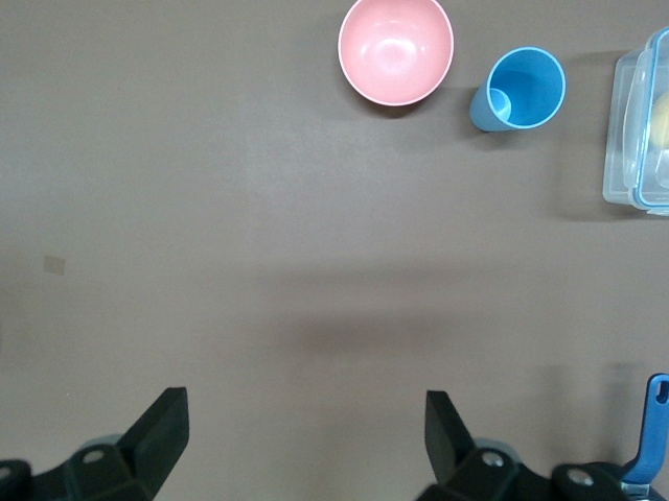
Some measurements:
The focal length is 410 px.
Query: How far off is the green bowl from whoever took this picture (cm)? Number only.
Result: Green bowl not found.
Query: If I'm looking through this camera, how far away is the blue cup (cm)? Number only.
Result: 49.7
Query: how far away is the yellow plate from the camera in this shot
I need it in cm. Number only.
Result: Not found.
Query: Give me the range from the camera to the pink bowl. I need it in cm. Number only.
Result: 50.7
